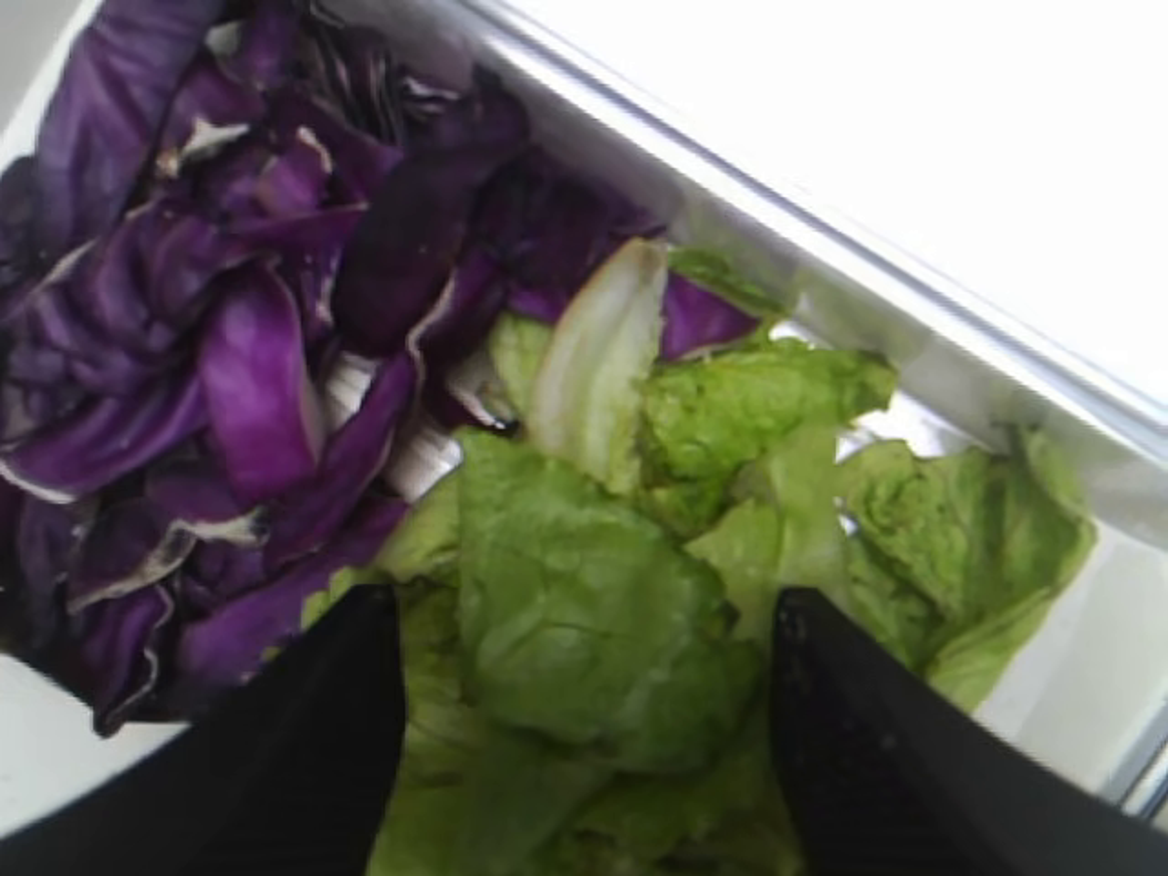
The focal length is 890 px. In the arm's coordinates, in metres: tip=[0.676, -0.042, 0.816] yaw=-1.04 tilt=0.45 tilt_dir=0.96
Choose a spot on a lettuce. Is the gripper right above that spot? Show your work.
Lettuce: pixel (594, 612)
Spot straight below the gripper: (587, 657)
Gap right in the picture ≈ 0.001 m
Gap up in the picture ≈ 0.006 m
Picture right, in the arm's axes = (cos(yaw), sin(yaw)) = (cos(-1.04), sin(-1.04)) = (0.506, -0.862)
Picture up, in the arm's axes = (-sin(yaw), cos(yaw)) = (0.862, 0.506)
Move = gap right * picture right + gap up * picture up = 0.001 * (0.506, -0.862) + 0.006 * (0.862, 0.506) = (0.006, 0.002) m
Goal = tip + move = (0.676, -0.042) + (0.006, 0.002) = (0.682, -0.040) m
Distance to move = sqrt(0.006^2 + 0.002^2) = 0.006 m
Lined up (within 0.02 m)? 0.006 < 0.02, so yes
